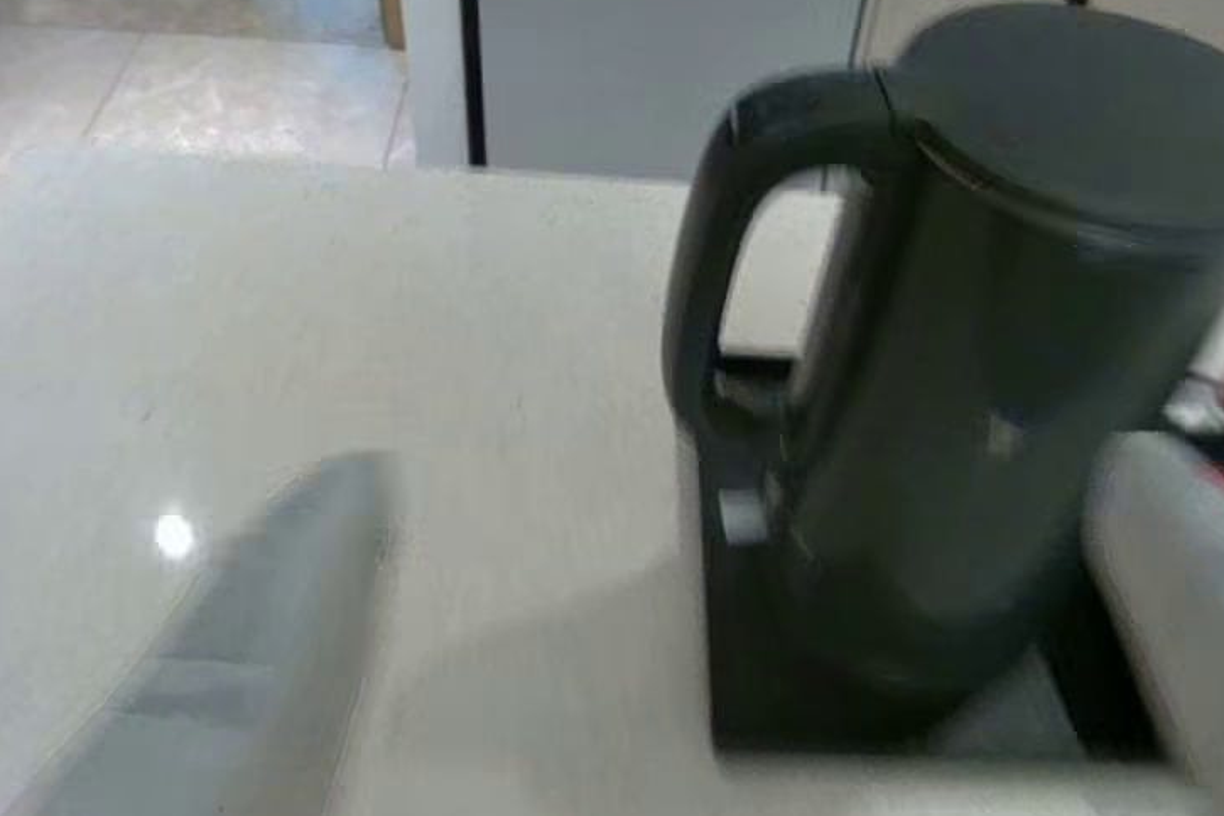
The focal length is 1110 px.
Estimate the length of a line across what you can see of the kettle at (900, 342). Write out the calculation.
Actual span ≈ 25.5 cm
Endpoints: (767, 573), (1093, 10)
Span in pixels = √((1093 - 767)² + (573 - 10)²) = 651 px
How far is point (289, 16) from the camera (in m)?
2.813
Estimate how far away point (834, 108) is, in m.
0.346
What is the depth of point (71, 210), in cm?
68.1
